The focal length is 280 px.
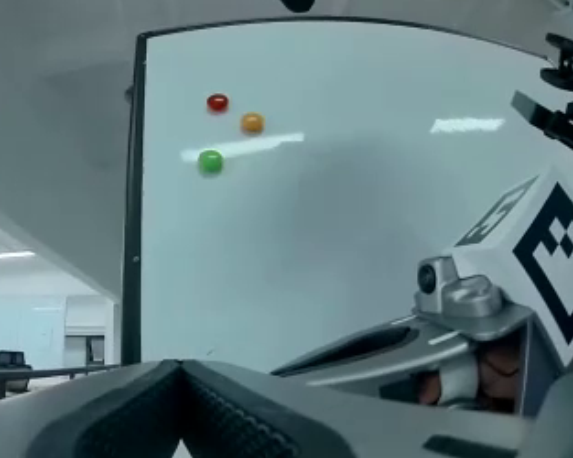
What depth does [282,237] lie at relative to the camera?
0.948 feet

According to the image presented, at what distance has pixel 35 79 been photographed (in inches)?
56.82

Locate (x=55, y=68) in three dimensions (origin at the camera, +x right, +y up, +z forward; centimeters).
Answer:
(-184.1, 145.2, 160.3)

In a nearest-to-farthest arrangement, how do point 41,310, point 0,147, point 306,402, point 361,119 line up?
point 306,402 < point 361,119 < point 0,147 < point 41,310

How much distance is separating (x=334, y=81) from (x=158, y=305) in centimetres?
39.2

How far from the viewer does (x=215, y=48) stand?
409mm

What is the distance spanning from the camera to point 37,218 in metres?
1.68

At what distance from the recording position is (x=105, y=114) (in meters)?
2.22

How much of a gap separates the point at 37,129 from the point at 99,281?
2.09m

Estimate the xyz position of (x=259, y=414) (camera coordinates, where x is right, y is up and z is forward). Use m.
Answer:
(-0.004, -0.048, 0.066)

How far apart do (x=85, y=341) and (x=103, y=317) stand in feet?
2.32

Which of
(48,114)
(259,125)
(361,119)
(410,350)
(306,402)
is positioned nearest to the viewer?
(306,402)

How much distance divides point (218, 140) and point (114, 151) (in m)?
3.07

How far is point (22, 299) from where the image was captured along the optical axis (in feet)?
10.96

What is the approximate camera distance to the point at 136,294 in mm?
232

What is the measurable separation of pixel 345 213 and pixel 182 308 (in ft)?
0.65

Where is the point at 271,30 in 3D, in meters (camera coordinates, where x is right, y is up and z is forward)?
(-0.002, 0.357, 0.453)

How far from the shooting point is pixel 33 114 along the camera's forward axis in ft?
4.90

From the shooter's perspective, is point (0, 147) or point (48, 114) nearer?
point (0, 147)

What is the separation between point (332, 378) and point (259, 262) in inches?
6.16

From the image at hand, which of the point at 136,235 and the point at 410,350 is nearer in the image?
the point at 410,350

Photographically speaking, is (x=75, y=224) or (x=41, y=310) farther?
(x=41, y=310)

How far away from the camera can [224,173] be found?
1.008ft
